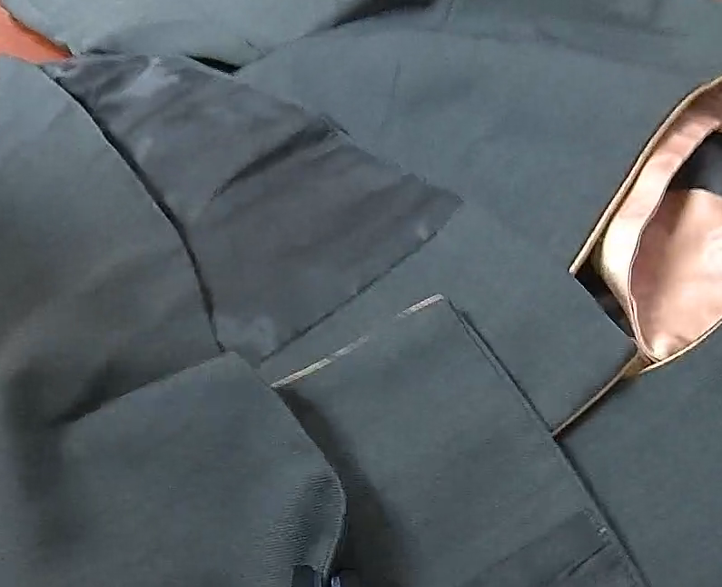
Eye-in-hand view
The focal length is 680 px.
Q: I'm wondering how far the point at (253, 219) is from the point at (414, 351). In cm, please. Round it. Tell me briefly.
A: Just about 9 centimeters.
Q: Camera-to-point at (278, 128) range? In cm, please. Round it. Tell me briefly.
A: Roughly 29 centimeters.
Q: Need depth of the point at (183, 231) from the camera. In cm, please. Round it. Tell me briefly.
A: 27 centimeters or so.
